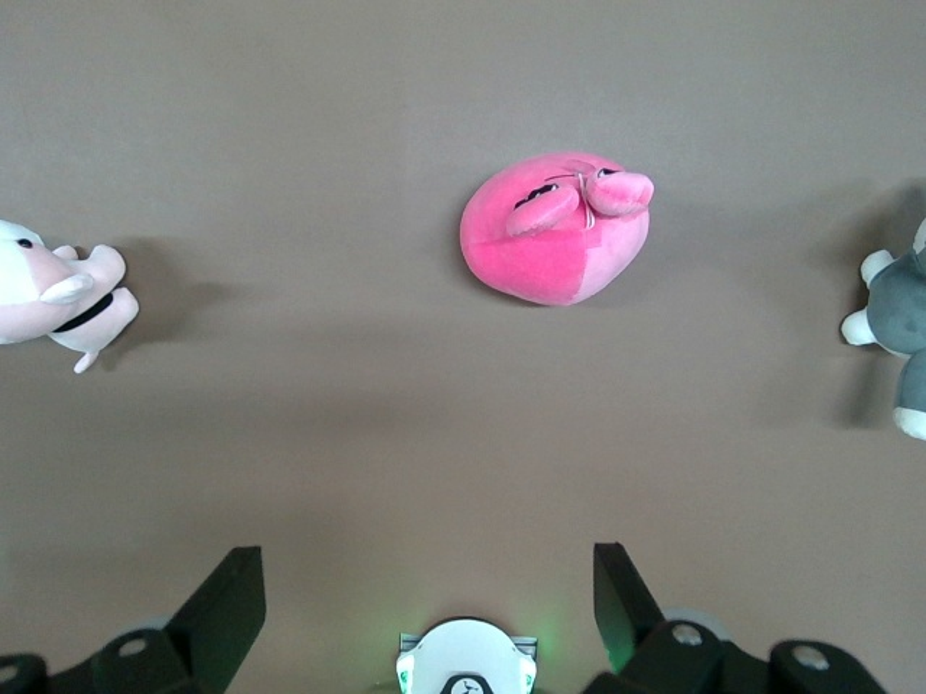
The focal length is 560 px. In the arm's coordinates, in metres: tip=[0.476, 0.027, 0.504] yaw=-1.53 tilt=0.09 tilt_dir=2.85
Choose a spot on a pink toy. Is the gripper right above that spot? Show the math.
Pink toy: at (557, 223)
Spot straight below the gripper: (465, 314)
Error right in the picture ≈ 0.084 m
Error up in the picture ≈ 0.100 m
Picture right, in the arm's axes = (cos(yaw), sin(yaw)) = (cos(-1.53), sin(-1.53)) = (0.041, -0.999)
Picture up, in the arm's axes = (-sin(yaw), cos(yaw)) = (0.999, 0.041)
Move = error right × picture right + error up × picture up = 0.084 × (0.041, -0.999) + 0.100 × (0.999, 0.041) = (0.103, -0.080) m
Goal = tip + move = (0.476, 0.027) + (0.103, -0.080) = (0.579, -0.053) m
Length of the move = √(0.103² + (-0.080)²) = 0.130 m
Lined up (within 0.02 m)? 0.130 ≥ 0.02, so no
